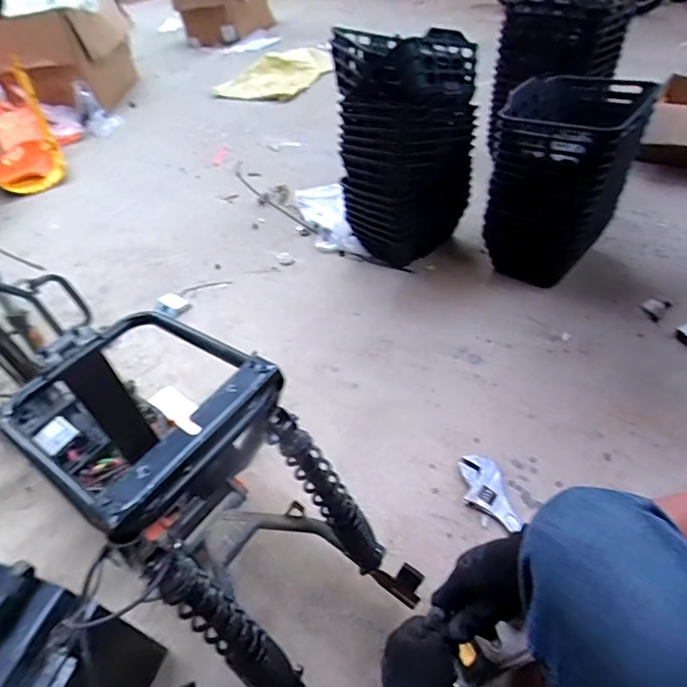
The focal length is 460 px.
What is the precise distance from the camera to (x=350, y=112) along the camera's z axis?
1258 mm

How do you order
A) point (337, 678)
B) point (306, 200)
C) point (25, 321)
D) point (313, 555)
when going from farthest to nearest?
1. point (306, 200)
2. point (25, 321)
3. point (313, 555)
4. point (337, 678)

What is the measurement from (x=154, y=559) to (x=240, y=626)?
14.4 centimetres

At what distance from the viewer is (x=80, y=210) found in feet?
6.160

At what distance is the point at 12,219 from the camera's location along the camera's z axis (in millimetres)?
1805

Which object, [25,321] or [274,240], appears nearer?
[25,321]

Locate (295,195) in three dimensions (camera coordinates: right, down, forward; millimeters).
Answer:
(-189, -582, 1824)

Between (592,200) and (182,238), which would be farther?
(182,238)

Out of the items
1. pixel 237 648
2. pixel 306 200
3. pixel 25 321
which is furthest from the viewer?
pixel 306 200

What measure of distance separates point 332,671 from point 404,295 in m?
0.897

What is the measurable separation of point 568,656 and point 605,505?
10.6 centimetres

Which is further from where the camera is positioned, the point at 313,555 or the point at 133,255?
the point at 133,255

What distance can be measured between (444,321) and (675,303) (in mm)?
615

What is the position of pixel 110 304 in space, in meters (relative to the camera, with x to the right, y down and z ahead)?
(-0.700, -0.118, 1.393)

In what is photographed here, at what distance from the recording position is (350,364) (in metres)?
1.126

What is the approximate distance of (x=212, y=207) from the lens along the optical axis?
5.829 ft

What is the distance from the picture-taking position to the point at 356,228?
56.00 inches

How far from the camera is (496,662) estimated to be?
1.984 feet

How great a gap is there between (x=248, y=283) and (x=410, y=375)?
0.613m

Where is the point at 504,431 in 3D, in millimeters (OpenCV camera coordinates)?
(332, 181, 959)

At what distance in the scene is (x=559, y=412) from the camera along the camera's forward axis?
99.4 centimetres

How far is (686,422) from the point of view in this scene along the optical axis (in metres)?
0.930

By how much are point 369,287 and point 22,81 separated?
6.424 feet
